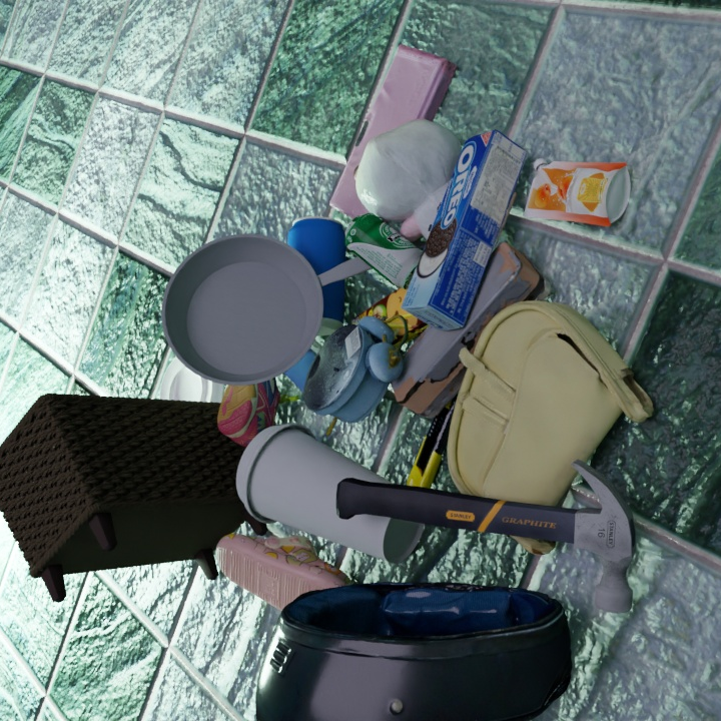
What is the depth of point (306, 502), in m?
1.049
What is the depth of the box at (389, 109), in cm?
119.8
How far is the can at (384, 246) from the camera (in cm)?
110.4
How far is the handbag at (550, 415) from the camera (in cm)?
95.6
